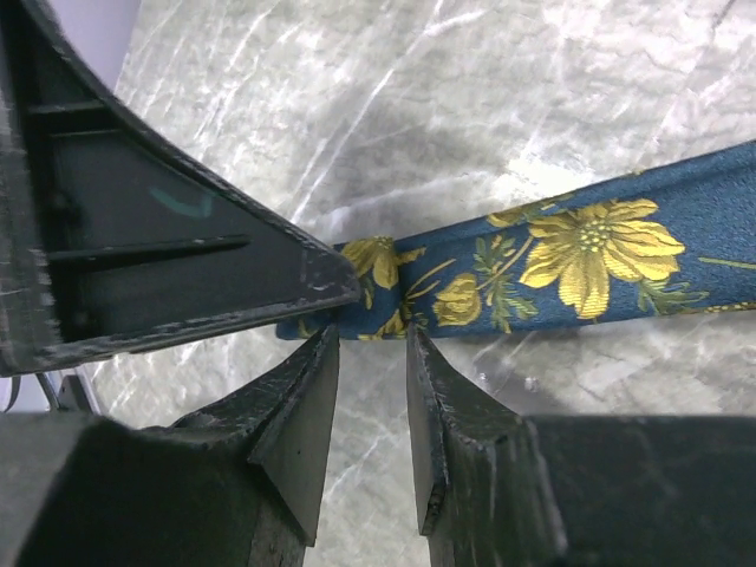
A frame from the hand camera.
Is the fabric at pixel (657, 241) sitting left or right of the fingertips?
A) left
B) right
-> B) right
Give the depth of the fabric relative to the camera.
A) 63 millimetres
B) 17 millimetres
C) 32 millimetres
D) 121 millimetres
-> D) 121 millimetres
